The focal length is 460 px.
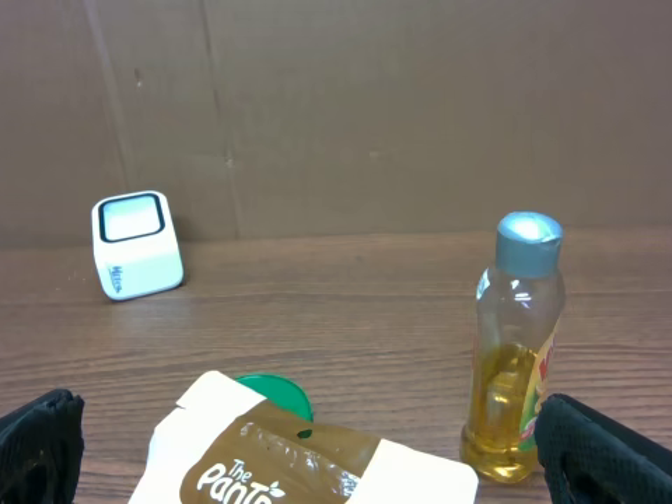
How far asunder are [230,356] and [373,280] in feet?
0.61

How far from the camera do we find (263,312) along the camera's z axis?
0.47m

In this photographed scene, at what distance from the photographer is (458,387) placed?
1.180 ft

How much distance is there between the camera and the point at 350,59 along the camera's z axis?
53.7 centimetres

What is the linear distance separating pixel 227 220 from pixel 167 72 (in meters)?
0.21

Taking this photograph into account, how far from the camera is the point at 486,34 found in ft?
1.70

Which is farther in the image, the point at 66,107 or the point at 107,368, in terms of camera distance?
the point at 66,107

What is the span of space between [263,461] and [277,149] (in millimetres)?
456

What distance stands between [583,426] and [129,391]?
373 mm

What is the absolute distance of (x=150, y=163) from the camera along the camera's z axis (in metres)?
0.61

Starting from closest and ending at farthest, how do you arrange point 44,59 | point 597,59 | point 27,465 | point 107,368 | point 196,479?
point 27,465 → point 196,479 → point 107,368 → point 597,59 → point 44,59

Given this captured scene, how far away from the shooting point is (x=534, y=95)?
54.2 cm

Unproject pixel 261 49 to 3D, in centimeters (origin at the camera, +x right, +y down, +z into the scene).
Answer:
(-9.0, -24.3, 53.9)

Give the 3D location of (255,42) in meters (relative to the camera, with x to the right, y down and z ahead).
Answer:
(-0.096, -0.250, 0.536)

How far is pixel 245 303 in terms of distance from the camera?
491 mm

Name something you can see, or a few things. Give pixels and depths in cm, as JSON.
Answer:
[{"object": "bottle", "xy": [514, 349], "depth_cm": 24.7}, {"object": "pouch", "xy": [312, 462], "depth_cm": 19.1}]

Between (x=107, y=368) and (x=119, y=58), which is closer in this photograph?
(x=107, y=368)

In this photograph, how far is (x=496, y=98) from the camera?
546 millimetres
